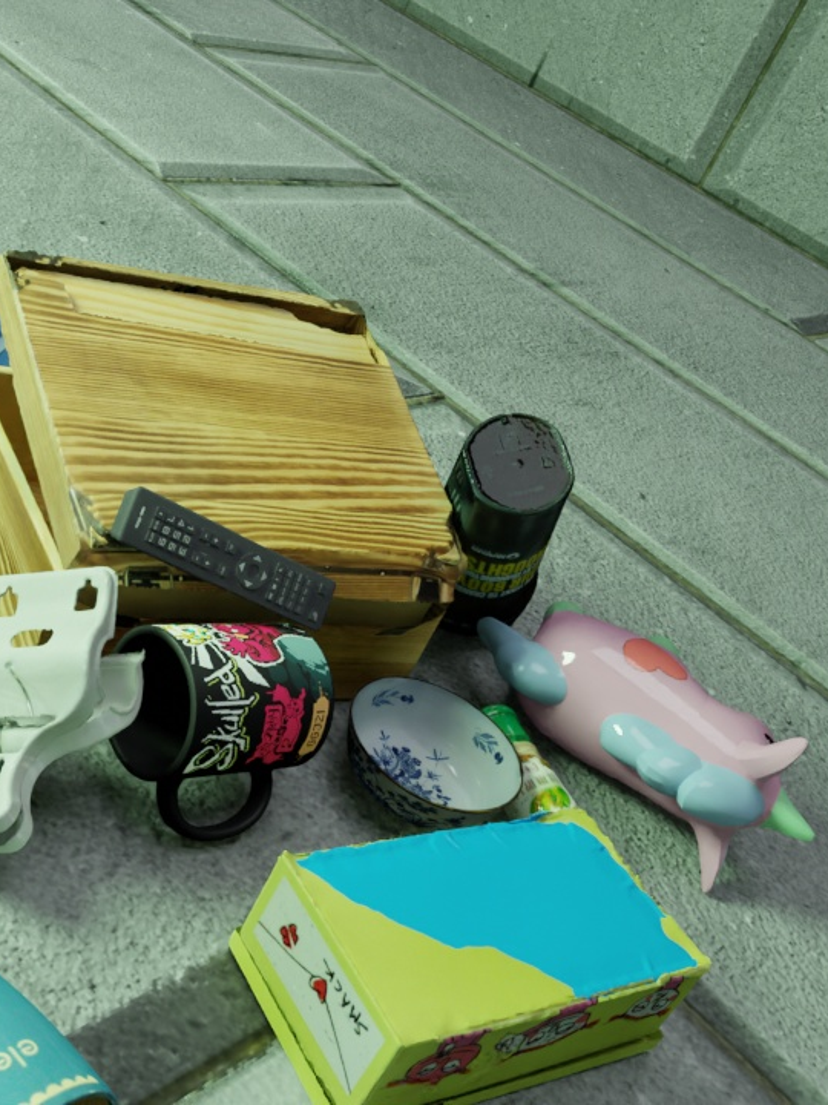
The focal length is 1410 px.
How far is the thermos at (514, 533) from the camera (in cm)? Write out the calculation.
Edge pixels: (535, 416), (455, 630)
Actual size parallel to the image plane ≈ 15.7 cm
Apparent size = sqrt((535 - 455)^2 + (630 - 416)^2) = 228 px
Distance from the camera = focal length * actual size / apparent size = 1410 * 15.7 / 228 = 97.1 cm
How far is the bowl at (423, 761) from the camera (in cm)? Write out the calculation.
Edge pixels: (349, 757), (518, 757)
Actual size parallel to the image plane ≈ 10.2 cm
Apparent size = 518 - 349 = 169 px
Distance from the camera = focal length * actual size / apparent size = 1410 * 10.2 / 169 = 85.1 cm
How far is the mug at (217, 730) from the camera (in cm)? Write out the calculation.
Edge pixels: (112, 736), (326, 734)
Actual size parallel to the image plane ≈ 11.7 cm
Apparent size = sqrt((326 - 112)^2 + (736 - 734)^2) = 214 px
Distance from the camera = focal length * actual size / apparent size = 1410 * 11.7 / 214 = 77.1 cm
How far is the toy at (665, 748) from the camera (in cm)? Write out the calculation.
Edge pixels: (477, 623), (812, 837)
Actual size parallel to the image plane ≈ 26.3 cm
Apparent size = sqrt((812 - 477)^2 + (837 - 623)^2) = 398 px
Distance from the camera = focal length * actual size / apparent size = 1410 * 26.3 / 398 = 93.2 cm
